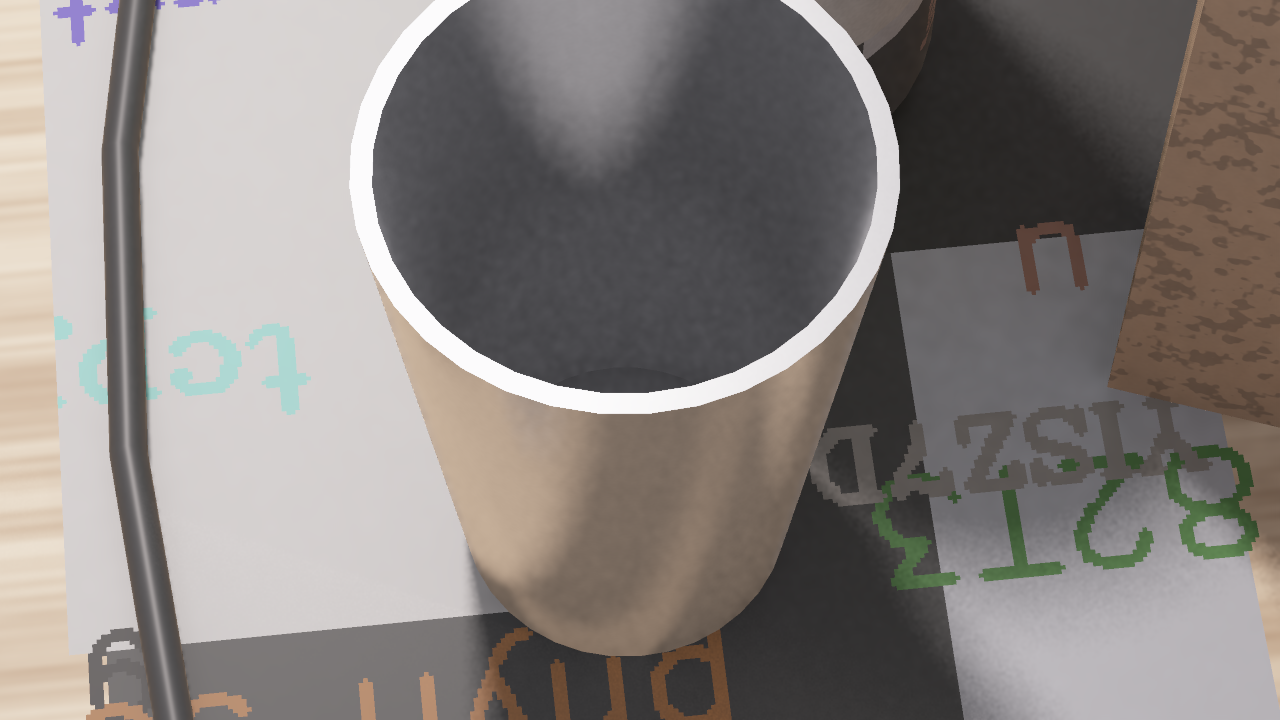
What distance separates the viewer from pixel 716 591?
0.580 meters

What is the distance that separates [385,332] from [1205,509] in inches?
5.34

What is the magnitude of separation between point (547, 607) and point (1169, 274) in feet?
0.353

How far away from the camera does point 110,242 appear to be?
62.6 centimetres

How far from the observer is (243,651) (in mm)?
600

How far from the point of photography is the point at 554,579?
569mm

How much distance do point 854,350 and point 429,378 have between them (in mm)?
123

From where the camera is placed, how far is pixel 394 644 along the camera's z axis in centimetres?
60.0

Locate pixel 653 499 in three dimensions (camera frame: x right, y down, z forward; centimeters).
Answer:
(0.2, 1.9, 52.9)

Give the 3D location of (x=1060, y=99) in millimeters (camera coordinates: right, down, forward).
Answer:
(71, -44, 645)

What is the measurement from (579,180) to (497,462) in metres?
0.061

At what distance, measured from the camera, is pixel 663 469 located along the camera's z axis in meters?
0.518

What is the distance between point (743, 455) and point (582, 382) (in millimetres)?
96

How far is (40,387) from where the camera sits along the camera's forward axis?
2.035 feet

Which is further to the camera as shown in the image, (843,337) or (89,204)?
(89,204)

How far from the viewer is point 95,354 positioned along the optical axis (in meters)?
0.623

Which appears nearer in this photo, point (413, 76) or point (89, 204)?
point (413, 76)

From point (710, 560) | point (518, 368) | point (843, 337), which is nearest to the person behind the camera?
point (843, 337)

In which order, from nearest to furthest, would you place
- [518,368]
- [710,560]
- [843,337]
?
[843,337]
[710,560]
[518,368]

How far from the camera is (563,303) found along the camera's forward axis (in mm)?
598

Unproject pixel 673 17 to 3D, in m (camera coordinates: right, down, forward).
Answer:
(0.005, -0.048, 0.539)

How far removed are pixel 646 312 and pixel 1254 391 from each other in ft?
0.321
